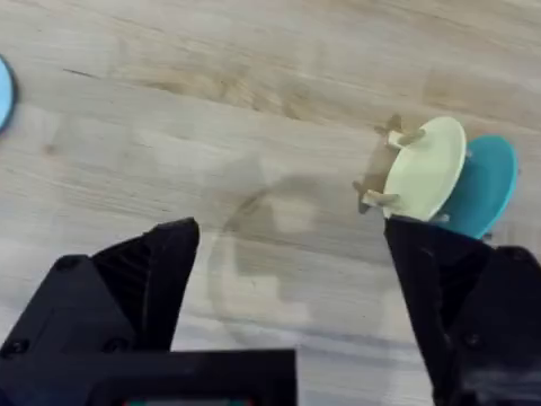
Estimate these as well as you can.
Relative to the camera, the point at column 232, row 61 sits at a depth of 17.3 inches.
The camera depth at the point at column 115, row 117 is 17.2 inches.
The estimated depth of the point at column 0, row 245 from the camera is 17.1 inches.
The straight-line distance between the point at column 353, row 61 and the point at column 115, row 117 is 10.3 inches.
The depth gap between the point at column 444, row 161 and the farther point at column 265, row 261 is 3.6 inches.
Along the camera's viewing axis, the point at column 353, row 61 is 17.5 inches out.
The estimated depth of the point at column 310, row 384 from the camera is 17.5 inches.
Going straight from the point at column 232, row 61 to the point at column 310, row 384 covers 14.0 inches.
